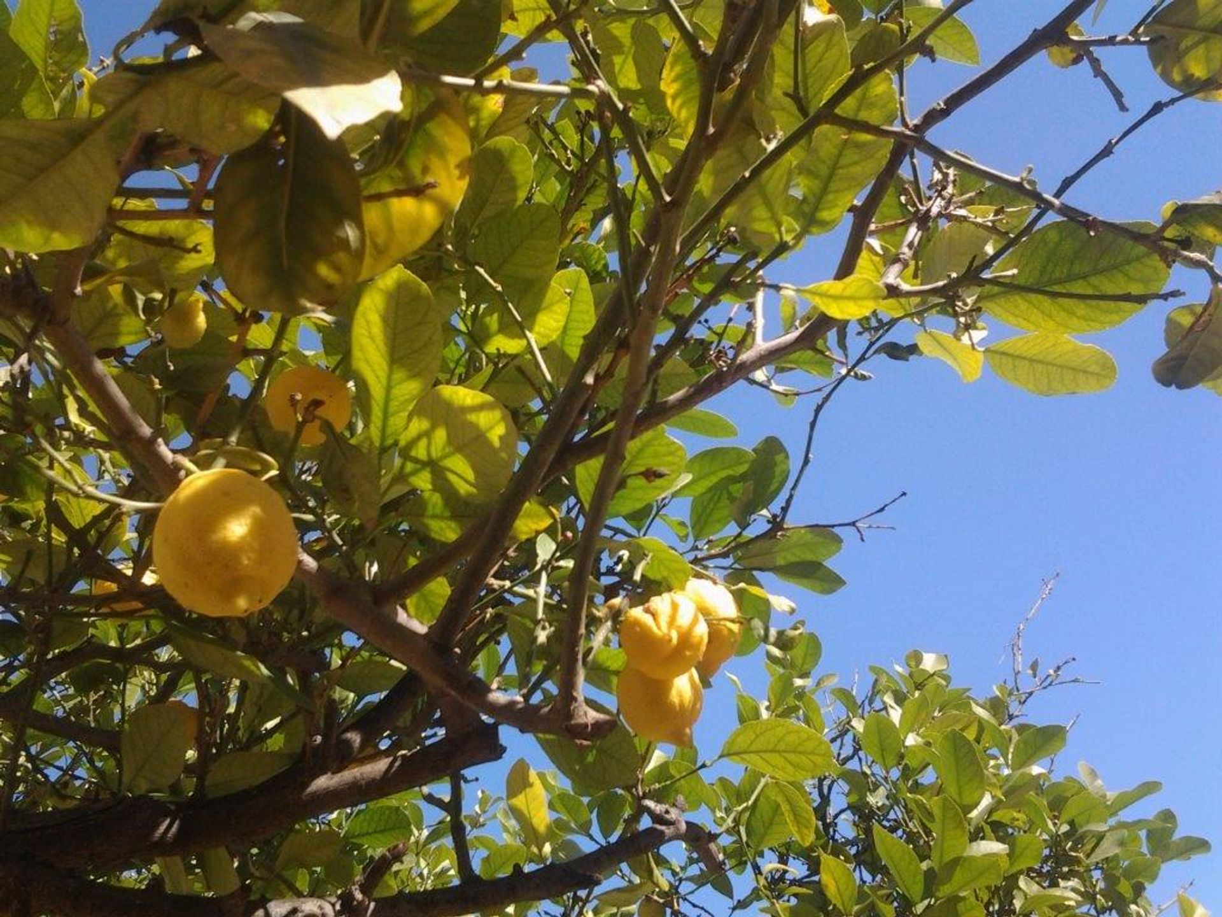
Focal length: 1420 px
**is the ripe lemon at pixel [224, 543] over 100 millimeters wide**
no

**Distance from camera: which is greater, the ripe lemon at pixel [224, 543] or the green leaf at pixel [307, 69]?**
the ripe lemon

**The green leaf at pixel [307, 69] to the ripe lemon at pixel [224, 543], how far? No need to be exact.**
289 millimeters

